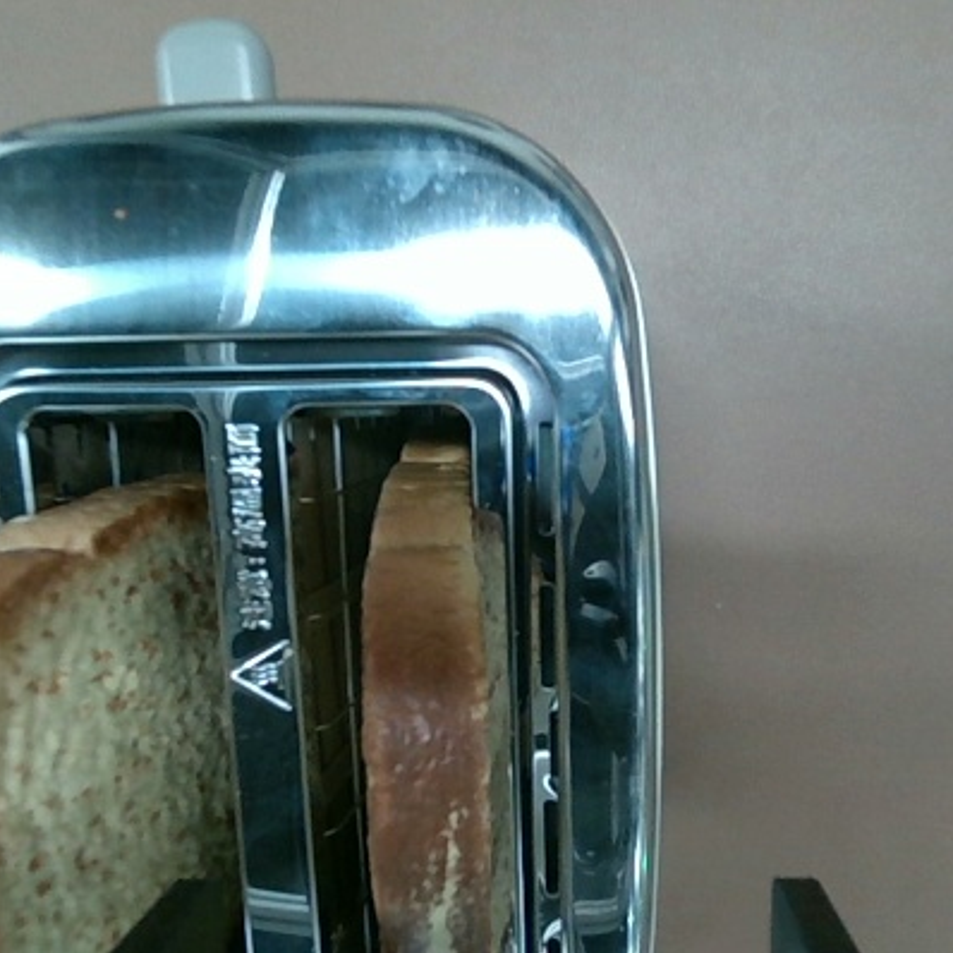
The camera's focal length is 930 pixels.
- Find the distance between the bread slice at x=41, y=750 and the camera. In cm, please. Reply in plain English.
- Estimated at 16.0 cm.
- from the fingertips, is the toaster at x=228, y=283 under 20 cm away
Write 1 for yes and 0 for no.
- 1
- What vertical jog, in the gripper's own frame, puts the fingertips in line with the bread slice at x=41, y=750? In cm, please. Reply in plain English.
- 2.7 cm up in the tool frame.
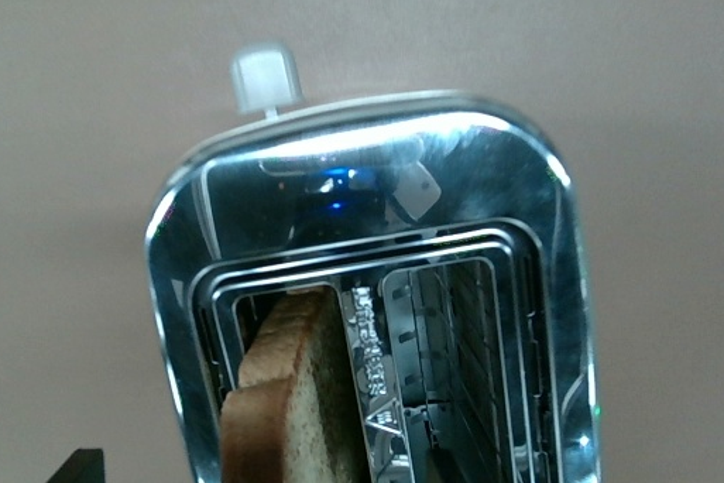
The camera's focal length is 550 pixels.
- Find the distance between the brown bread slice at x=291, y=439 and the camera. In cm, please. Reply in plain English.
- Estimated at 17.0 cm.
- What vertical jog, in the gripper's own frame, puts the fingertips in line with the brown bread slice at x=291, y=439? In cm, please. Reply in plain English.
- 0.3 cm up in the tool frame.
